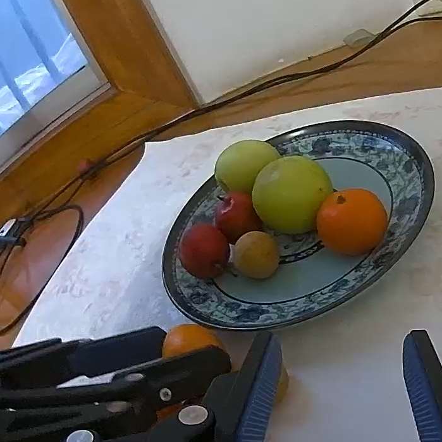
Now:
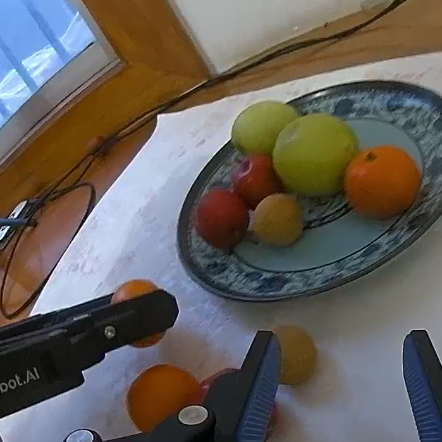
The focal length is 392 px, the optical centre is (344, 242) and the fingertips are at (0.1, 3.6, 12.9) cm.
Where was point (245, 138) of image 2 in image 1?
[227, 175]
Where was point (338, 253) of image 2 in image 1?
[310, 288]
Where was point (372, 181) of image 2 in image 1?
[341, 222]
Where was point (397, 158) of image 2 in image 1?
[365, 200]
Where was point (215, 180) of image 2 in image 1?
[199, 213]
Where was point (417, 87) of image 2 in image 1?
[390, 129]
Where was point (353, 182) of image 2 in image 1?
[325, 222]
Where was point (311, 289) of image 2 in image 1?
[285, 321]
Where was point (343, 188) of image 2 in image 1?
[315, 227]
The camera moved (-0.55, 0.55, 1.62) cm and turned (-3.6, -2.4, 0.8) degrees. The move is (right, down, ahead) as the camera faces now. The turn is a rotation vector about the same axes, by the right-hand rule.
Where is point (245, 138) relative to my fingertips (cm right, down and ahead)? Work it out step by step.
In image 1: (227, 175)
Lens distortion: too large to triangulate
Depth ≈ 22.7 cm
Right of the camera ≈ -6.0 cm
Down from the camera ≈ -6.3 cm
Offset = (right, down, depth) − fingertips = (-6.0, -6.3, 22.7) − (0.1, 3.6, 12.9) = (-6.1, -9.9, 9.8) cm
Between the fingers? no
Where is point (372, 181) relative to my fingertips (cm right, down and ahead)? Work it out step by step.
In image 1: (341, 222)
Lens distortion: small
With the camera's turn undone = (341, 222) rotated by (3.6, 2.4, -0.8) degrees = (357, 197)
Parallax in y = 197 − 181 = 16 px
Pixels from centre = 197 − 242 = -45 px
Depth = (focal length × move down − pixels from centre × move ahead) / parallax = (392 × 0.55 − (-45) × 1.62) / 16 = (215.6 − (-72.9)) / 16 = 288.5 / 16 = 18.0 cm
Right of the camera = (x − centre x) × depth / focal length = (372 − 344) × 18.0 / 392 = 1.3 cm
Down from the camera = (y − centre y) × depth / focal length = (181 − 242) × 18.0 / 392 = -2.8 cm
Offset = (right, down, depth) − fingertips = (1.3, -2.8, 18.0) − (0.1, 3.6, 12.9) = (1.2, -6.4, 5.1) cm
Between the fingers? no
